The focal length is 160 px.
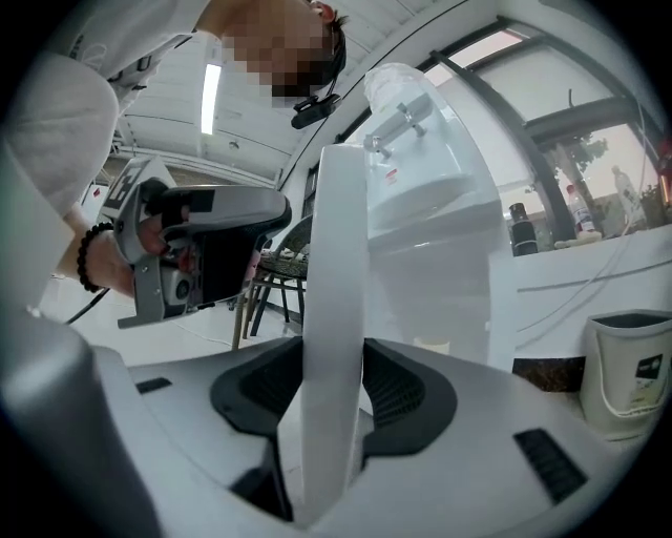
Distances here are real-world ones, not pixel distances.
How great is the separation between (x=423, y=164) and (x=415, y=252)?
7.74 inches

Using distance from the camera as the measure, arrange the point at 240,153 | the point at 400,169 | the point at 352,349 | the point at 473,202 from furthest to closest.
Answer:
the point at 240,153, the point at 400,169, the point at 473,202, the point at 352,349

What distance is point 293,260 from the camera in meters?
0.541

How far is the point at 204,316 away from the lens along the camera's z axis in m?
1.218

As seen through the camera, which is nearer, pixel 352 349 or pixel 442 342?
pixel 352 349

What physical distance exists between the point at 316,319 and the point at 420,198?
24.8 cm

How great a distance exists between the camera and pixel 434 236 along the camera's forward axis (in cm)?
23.5

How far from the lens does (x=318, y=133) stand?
79.30 inches

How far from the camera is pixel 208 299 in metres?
0.127

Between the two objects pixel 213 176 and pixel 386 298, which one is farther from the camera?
pixel 213 176

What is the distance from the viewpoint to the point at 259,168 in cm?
296.9

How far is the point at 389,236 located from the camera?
0.303 meters

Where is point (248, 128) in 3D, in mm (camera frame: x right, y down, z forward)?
(-1509, -2291, 1992)

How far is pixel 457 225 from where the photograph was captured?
20.3 cm

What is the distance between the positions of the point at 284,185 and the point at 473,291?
375.7cm

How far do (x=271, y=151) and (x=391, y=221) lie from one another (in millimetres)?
3377

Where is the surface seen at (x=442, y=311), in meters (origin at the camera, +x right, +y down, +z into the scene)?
(0.187, 0.085, 0.246)

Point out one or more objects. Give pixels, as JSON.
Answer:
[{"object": "small bin", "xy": [630, 369]}]
